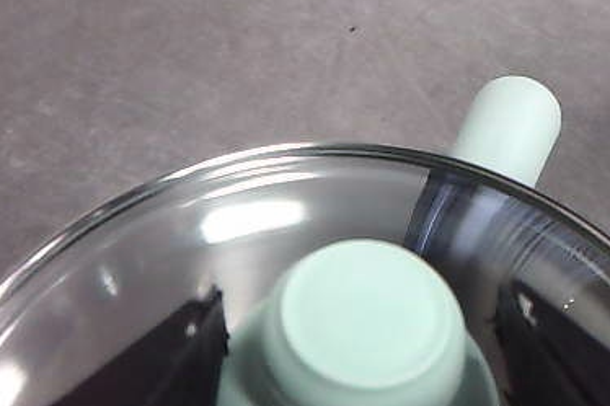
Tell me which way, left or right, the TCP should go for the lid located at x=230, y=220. left
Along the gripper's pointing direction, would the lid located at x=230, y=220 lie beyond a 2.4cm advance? yes
